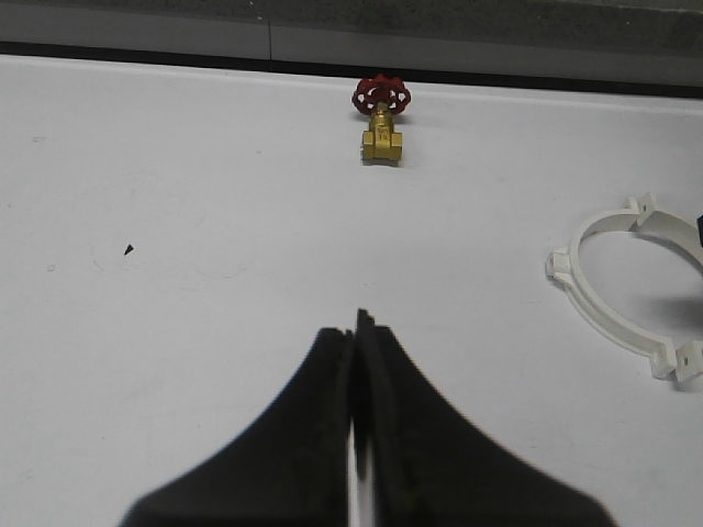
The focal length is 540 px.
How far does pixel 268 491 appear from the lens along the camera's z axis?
0.061m

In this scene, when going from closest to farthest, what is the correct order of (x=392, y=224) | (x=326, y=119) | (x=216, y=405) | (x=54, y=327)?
(x=216, y=405) → (x=54, y=327) → (x=392, y=224) → (x=326, y=119)

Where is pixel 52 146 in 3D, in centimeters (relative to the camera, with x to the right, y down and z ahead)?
(-25.0, -7.7, 45.2)

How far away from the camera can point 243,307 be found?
0.371 metres

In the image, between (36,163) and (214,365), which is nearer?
(214,365)

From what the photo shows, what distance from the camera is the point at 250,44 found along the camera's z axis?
1.724ft

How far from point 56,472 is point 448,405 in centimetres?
29.7

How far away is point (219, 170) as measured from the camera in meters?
0.450

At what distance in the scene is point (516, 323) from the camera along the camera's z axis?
14.92 inches

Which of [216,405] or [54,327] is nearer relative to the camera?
[216,405]

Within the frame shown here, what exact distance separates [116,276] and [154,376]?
84 mm

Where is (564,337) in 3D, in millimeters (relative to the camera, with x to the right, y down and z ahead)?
(146, 68, 375)

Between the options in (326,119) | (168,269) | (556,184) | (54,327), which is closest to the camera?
(54,327)

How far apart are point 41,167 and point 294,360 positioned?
0.268 m

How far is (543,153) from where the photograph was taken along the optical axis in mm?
492

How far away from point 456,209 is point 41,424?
324 mm

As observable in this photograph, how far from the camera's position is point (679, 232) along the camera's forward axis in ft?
1.428

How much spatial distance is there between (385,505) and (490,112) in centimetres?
50.3

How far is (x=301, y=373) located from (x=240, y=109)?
44.0 cm

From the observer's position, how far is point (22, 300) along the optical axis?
1.188 feet

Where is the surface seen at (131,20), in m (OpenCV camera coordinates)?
(-0.206, -0.204, 0.506)

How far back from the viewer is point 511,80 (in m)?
0.554

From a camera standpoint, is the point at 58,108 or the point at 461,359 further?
the point at 58,108
